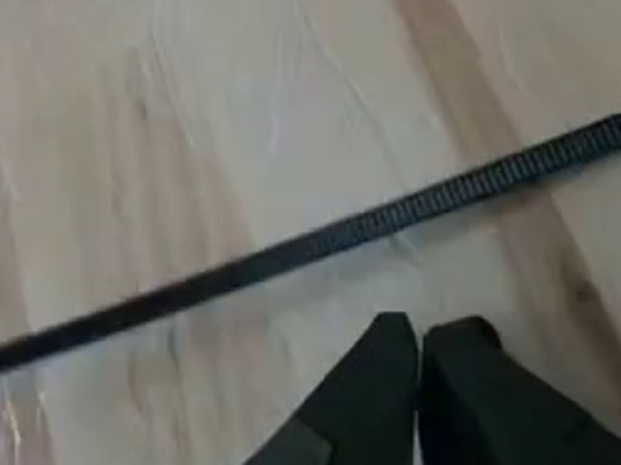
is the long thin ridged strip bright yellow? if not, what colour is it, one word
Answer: Black
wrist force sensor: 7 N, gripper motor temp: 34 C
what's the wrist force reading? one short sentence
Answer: The wrist force sensor reads 7 N.
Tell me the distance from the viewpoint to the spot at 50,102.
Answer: 14.7 centimeters
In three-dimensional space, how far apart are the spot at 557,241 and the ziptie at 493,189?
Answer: 1.1 centimeters
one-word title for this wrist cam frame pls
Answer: Ziptie
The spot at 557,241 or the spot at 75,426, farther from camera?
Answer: The spot at 75,426
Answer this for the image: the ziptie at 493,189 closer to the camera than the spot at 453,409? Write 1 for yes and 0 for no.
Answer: 0
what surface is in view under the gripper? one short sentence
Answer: It's a light wood-grain surface with some browner streaks.
